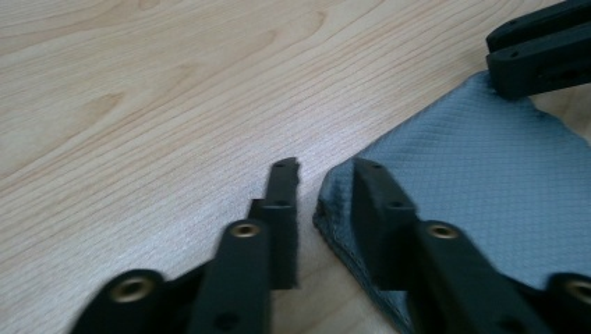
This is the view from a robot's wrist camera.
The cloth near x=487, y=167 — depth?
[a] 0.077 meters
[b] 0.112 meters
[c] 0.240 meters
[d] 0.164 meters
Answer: b
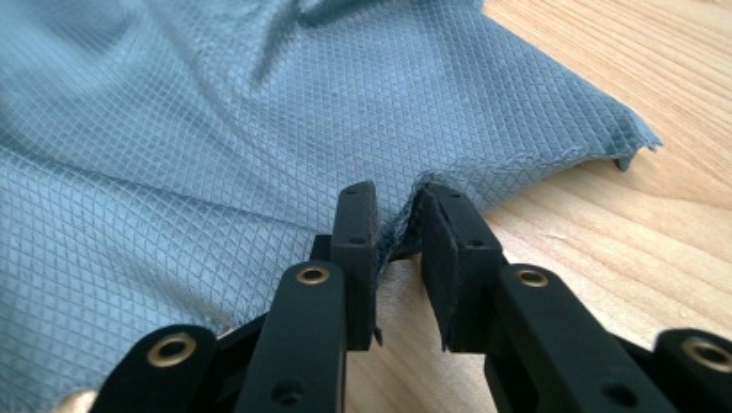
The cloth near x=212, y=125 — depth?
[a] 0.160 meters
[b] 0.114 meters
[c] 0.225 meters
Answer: b
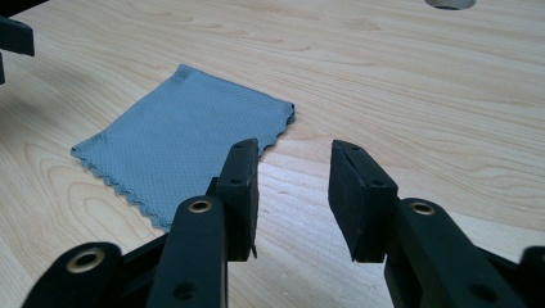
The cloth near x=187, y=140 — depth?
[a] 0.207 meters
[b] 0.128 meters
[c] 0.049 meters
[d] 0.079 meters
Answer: a
